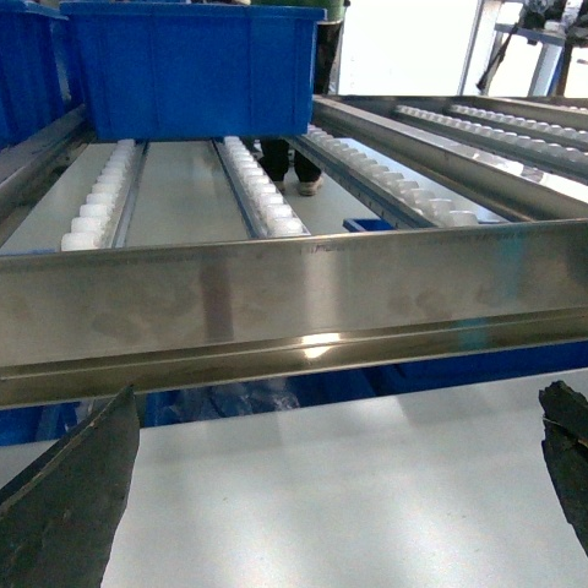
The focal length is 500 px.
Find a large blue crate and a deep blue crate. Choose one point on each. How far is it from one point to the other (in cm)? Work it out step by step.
Large blue crate: pixel (172, 70), depth ~ 67.7 cm
Deep blue crate: pixel (18, 25), depth ~ 61.8 cm
Difference across the image ~ 18.0 cm
Depth difference = 67.7 - 61.8 = 5.9 cm
Straight-line distance = sqrt(difference across the image**2 + depth difference**2) = sqrt(18.0**2 + 5.9**2) = 18.9 cm
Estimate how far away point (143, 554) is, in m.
0.307
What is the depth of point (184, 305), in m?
0.278
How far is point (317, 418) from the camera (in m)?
0.404
